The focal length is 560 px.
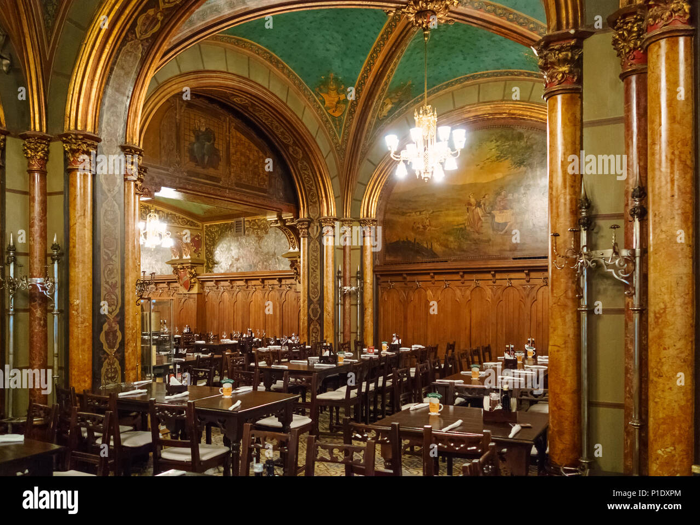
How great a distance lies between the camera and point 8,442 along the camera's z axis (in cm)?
408

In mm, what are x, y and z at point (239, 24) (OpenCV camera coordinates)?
(-1914, -4098, 9710)

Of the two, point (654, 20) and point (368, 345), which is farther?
point (368, 345)

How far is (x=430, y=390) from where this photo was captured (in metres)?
8.53

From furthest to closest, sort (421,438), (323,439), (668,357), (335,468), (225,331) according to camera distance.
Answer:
1. (225,331)
2. (323,439)
3. (335,468)
4. (421,438)
5. (668,357)

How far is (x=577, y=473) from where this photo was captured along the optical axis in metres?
3.98

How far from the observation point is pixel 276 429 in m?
6.20

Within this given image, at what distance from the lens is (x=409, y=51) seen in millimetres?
11285

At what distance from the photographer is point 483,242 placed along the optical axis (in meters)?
13.7

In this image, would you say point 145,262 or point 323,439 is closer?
point 323,439

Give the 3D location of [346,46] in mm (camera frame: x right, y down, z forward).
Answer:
(-64, -4242, 11071)

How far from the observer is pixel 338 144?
13290 mm

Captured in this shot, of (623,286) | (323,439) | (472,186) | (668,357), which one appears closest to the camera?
(668,357)

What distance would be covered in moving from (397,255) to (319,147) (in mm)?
3746

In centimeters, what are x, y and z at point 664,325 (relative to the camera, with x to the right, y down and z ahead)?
(180, 36, 321)

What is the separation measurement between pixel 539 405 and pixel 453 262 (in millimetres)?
6793

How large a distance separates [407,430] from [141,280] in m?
4.50

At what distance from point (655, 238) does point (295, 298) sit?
43.6 ft

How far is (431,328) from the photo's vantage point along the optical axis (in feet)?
47.1

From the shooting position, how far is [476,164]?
13872mm

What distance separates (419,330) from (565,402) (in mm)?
10350

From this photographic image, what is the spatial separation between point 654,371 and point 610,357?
29.8 inches

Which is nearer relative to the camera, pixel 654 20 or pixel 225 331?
pixel 654 20
